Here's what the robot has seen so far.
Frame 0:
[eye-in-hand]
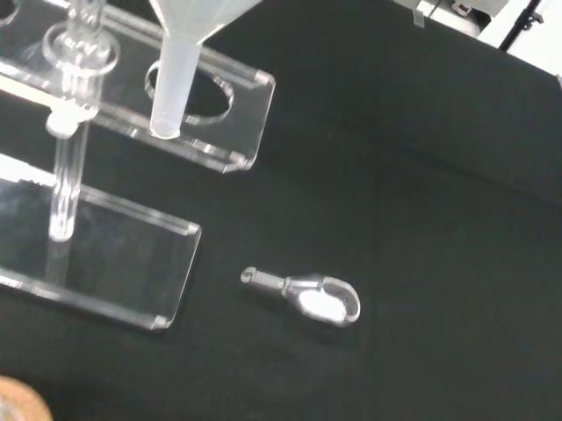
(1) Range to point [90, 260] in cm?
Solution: approx. 39.9 cm
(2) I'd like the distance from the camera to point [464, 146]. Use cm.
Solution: approx. 68.8 cm
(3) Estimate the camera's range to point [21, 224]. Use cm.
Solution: approx. 39.6 cm
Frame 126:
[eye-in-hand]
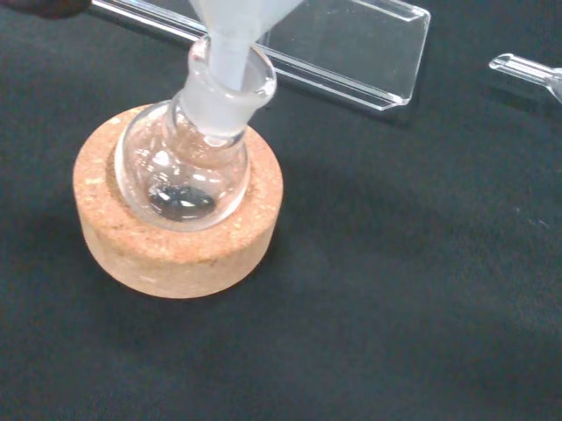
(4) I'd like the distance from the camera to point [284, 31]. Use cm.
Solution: approx. 30.7 cm
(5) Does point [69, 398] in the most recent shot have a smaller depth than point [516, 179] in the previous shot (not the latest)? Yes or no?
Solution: yes
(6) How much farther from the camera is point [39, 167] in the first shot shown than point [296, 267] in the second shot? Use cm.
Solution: 20.7 cm
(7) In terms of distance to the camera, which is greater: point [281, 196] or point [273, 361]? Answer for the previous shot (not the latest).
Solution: point [281, 196]
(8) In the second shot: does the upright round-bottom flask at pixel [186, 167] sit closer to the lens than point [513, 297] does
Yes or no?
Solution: yes
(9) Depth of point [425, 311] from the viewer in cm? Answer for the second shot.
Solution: approx. 22.4 cm
